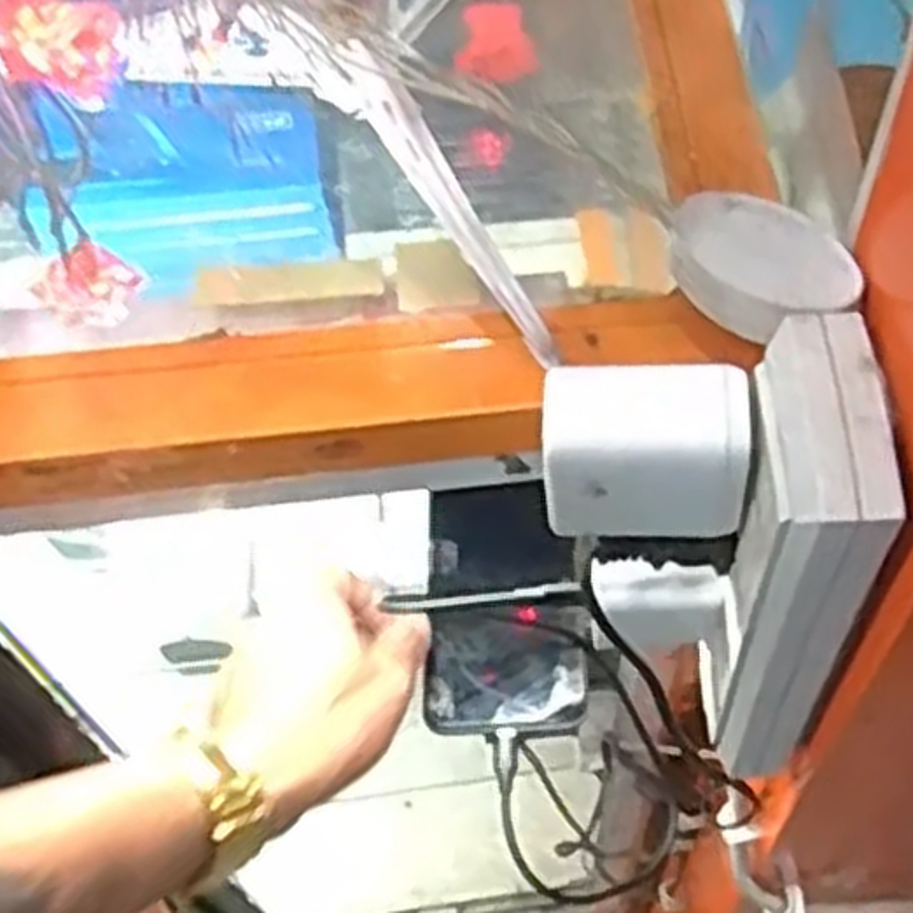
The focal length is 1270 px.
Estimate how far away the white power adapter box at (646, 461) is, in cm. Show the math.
Endpoints: (542, 451), (753, 451)
Actual size ≈ 5.9 cm
Apparent size = 753 − 542 = 211 px
Distance from the camera = focal length × actual size / apparent size = 1270 × 5.9 / 211 = 35.5 cm
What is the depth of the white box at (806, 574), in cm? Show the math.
Endpoints: (856, 311), (768, 775)
Actual size ≈ 14.8 cm
Apparent size = √((856 − 768)² + (775 − 311)²) = 472 px
Distance from the camera = focal length × actual size / apparent size = 1270 × 14.8 / 472 = 39.8 cm
